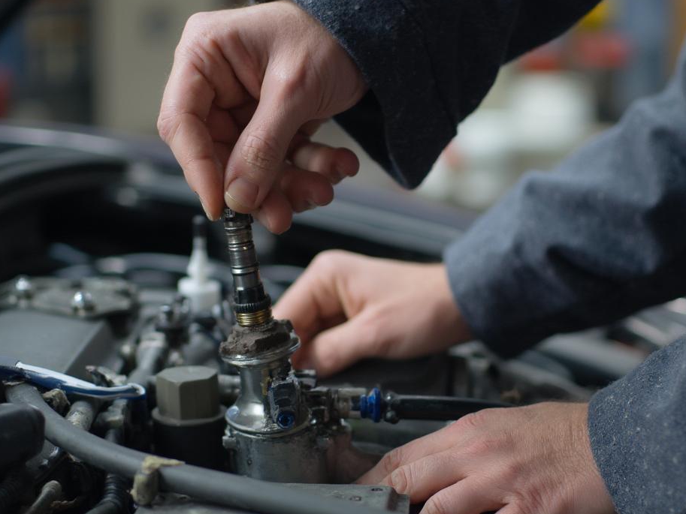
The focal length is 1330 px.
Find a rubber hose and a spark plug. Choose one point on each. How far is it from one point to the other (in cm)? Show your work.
Rubber hose: at (264, 494), depth ~ 59.5 cm
Spark plug: at (245, 271), depth ~ 70.5 cm
Difference in the image plane ~ 10.4 cm
Depth difference = 70.5 - 59.5 = 11.0 cm
Distance = sqrt(difference in the image plane**2 + depth difference**2) = sqrt(10.4**2 + 11.0**2) = 15.1 cm
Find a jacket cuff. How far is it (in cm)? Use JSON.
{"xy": [375, 51], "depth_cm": 76.0}
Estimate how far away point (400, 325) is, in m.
0.917
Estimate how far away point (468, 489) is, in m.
0.673
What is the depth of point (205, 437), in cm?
71.5
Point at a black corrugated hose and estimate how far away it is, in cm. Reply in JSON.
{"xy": [102, 508], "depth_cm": 62.5}
